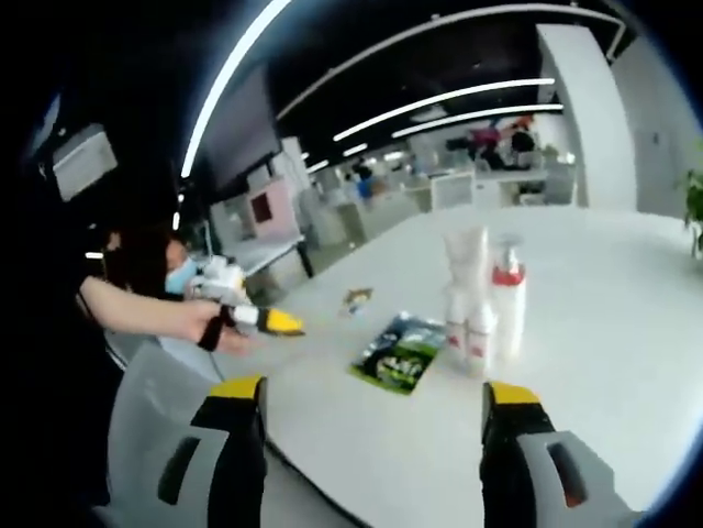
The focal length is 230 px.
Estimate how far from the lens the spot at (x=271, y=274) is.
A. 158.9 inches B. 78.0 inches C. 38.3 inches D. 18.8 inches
B.
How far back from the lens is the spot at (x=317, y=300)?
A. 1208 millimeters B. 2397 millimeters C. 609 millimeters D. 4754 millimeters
C.
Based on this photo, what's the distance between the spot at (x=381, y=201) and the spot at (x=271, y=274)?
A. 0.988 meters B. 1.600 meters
B.
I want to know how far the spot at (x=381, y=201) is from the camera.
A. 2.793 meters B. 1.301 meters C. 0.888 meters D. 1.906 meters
A.
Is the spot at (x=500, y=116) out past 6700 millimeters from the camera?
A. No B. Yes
A.
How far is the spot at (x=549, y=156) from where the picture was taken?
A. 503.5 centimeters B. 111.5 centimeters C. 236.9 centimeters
C.
